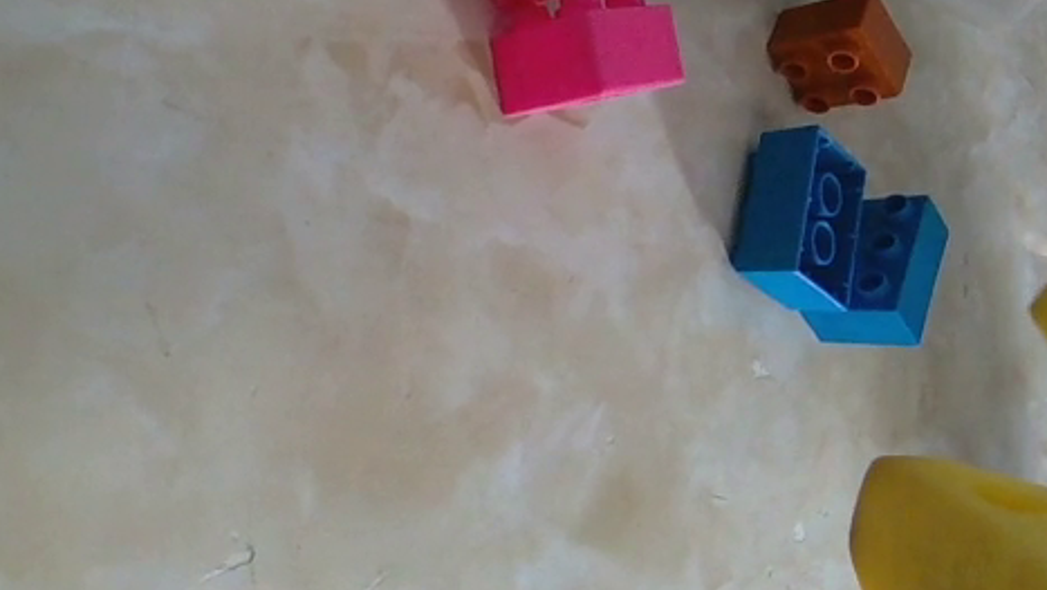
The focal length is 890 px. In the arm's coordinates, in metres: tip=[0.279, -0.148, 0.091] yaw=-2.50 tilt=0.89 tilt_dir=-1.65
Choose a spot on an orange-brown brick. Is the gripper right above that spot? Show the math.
Orange-brown brick: pixel (841, 54)
Spot straight below the gripper: (128, 429)
Offset right in the image: about 0.216 m
Offset up in the image: about 0.104 m
Image right, in the arm's axes = (cos(yaw), sin(yaw)) = (cos(-2.50), sin(-2.50)) = (-0.801, -0.598)
Image up, in the arm's axes = (-sin(yaw), cos(yaw)) = (0.598, -0.801)
Move = offset right * image right + offset up * image up = 0.216 * (-0.801, -0.598) + 0.104 * (0.598, -0.801) = (-0.111, -0.212) m
Goal = tip + move = (0.279, -0.148) + (-0.111, -0.212) = (0.168, -0.360) m
Distance to move = sqrt((-0.111)^2 + (-0.212)^2) = 0.239 m
Lined up (within 0.02 m)? 0.239 >= 0.02, so no
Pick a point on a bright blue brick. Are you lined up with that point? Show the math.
Bright blue brick: pixel (797, 234)
Spot straight below the gripper: (128, 429)
Offset right in the image: about 0.184 m
Offset up in the image: about 0.045 m
Image right, in the arm's axes = (cos(yaw), sin(yaw)) = (cos(-2.50), sin(-2.50)) = (-0.801, -0.598)
Image up, in the arm's axes = (-sin(yaw), cos(yaw)) = (0.598, -0.801)
Move = offset right * image right + offset up * image up = 0.184 * (-0.801, -0.598) + 0.045 * (0.598, -0.801) = (-0.120, -0.146) m
Goal = tip + move = (0.279, -0.148) + (-0.120, -0.146) = (0.159, -0.294) m
Distance to move = sqrt((-0.120)^2 + (-0.146)^2) = 0.189 m
Lined up (within 0.02 m)? 0.189 >= 0.02, so no
